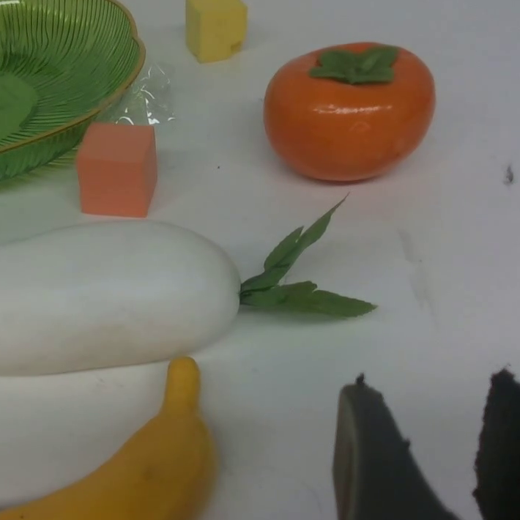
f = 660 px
Query: Camera's view: is rightward or leftward the way to push the persimmon located at x=350, y=100 so it ends up touching the banana located at x=148, y=488?
(A) leftward
(B) rightward
Result: (A) leftward
Query: With the photo rotated by two full turns, is the persimmon located at x=350, y=100 to the right or left of the banana located at x=148, y=488?
(A) left
(B) right
Result: (B) right
Query: If your eyes travel down the frame, which of the banana located at x=148, y=488 or the radish located at x=116, y=292 is the final one they meet?
(A) the radish
(B) the banana
Result: (B) the banana
Query: As a diptych made by cutting this image in two, which panel omits the radish located at x=116, y=292, left or right?
(A) left
(B) right
Result: (B) right
Query: If the banana located at x=148, y=488 were put where the persimmon located at x=350, y=100 is and the persimmon located at x=350, y=100 where the banana located at x=148, y=488 is, would the persimmon located at x=350, y=100 be moving toward the camera?
(A) yes
(B) no
Result: (A) yes
